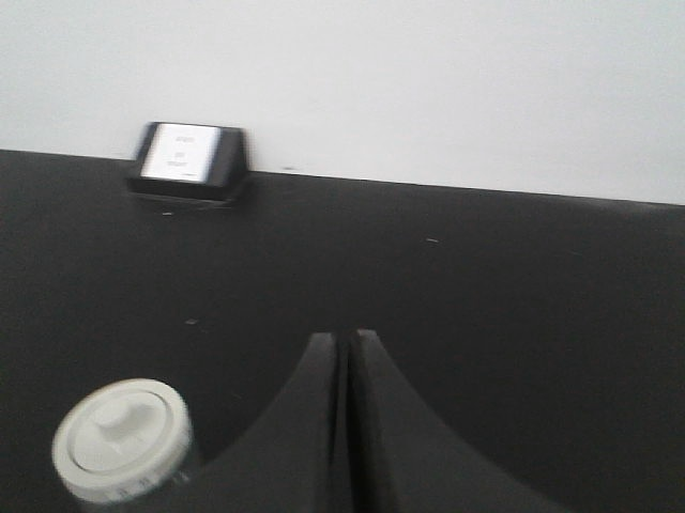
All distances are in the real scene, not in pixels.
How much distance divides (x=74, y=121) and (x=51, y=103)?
39 millimetres

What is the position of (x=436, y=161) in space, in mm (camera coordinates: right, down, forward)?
(125, -105, 720)

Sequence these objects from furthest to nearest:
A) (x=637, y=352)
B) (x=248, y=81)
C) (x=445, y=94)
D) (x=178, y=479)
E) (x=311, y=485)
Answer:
(x=248, y=81)
(x=445, y=94)
(x=637, y=352)
(x=178, y=479)
(x=311, y=485)

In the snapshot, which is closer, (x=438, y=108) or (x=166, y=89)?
(x=438, y=108)

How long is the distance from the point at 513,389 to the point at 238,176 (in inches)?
18.47

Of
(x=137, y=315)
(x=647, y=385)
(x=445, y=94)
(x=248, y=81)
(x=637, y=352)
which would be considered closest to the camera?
(x=647, y=385)

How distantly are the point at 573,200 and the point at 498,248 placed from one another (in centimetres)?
15.9

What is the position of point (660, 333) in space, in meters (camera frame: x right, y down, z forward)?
(0.300, 0.091, 0.505)

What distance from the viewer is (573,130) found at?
656mm

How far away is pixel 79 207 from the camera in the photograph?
708 millimetres

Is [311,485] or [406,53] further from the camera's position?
[406,53]

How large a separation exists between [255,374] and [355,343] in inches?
15.17

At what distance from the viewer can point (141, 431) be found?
1.091 feet

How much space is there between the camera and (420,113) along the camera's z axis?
26.86 inches

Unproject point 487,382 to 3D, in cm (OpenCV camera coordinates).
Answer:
(12.5, 12.6, 46.2)

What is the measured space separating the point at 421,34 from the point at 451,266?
275 mm

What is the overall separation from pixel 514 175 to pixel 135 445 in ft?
1.852

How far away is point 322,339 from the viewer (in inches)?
4.50

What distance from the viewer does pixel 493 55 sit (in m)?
0.619

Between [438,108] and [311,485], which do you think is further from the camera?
[438,108]

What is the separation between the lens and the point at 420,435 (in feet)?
0.252

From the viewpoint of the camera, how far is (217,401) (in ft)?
1.487

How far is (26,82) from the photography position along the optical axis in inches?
30.68
